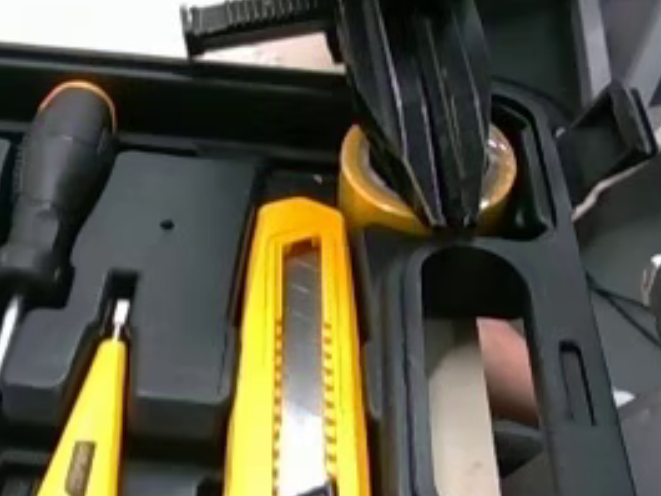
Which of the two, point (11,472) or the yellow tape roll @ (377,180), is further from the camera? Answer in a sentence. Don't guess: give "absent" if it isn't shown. The yellow tape roll @ (377,180) is farther.
